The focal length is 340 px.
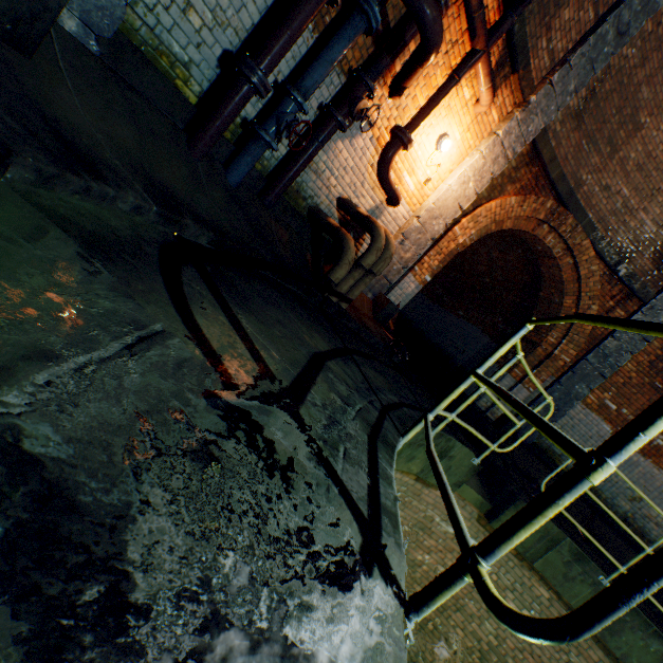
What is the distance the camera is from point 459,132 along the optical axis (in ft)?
18.7

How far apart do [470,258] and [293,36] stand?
38.7ft

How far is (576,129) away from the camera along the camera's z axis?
654cm

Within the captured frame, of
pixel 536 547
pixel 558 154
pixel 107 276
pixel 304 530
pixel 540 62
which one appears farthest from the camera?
pixel 558 154

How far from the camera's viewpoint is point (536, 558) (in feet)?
17.1

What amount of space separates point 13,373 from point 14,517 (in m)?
0.32

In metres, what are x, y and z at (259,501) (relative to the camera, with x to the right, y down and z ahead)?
(-0.21, 0.51, 1.01)

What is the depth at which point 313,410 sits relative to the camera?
5.46 ft

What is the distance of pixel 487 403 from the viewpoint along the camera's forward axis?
8455 mm

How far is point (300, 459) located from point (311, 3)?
3.66 meters

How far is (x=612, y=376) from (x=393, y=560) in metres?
9.29

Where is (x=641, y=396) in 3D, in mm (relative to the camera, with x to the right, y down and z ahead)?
(7169, 1494, 7773)

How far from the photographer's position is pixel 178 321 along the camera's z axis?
135 centimetres

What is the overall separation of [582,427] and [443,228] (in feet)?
19.6

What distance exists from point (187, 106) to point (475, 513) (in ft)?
21.9

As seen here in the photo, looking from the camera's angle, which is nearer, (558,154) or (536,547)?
(536,547)

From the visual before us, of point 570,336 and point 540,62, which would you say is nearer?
point 540,62

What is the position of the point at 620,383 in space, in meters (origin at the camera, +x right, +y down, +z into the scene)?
(6.78, 1.22, 7.90)

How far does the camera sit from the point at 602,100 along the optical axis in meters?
6.41

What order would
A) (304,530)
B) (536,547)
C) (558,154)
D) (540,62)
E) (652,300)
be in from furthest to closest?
1. (652,300)
2. (558,154)
3. (540,62)
4. (536,547)
5. (304,530)

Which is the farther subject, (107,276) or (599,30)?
(599,30)

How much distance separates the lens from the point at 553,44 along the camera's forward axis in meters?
5.50

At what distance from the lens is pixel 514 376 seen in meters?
8.29
